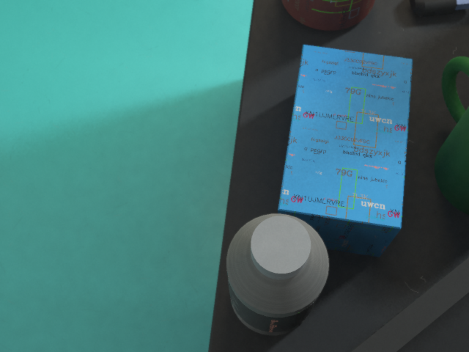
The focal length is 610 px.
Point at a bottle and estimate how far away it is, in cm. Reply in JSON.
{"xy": [275, 273], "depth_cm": 30.1}
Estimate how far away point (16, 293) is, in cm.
112.4
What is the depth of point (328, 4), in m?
0.46
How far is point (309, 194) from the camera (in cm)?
37.1
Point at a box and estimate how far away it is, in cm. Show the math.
Position in the image: (348, 148)
Edges: (335, 249), (361, 52)
Size in the image = sqrt((361 - 335)^2 + (249 - 52)^2) = 199 px
Real size: about 13.3 cm
Distance = focal length * real size / size in the image = 610 * 13.3 / 199 = 40.8 cm
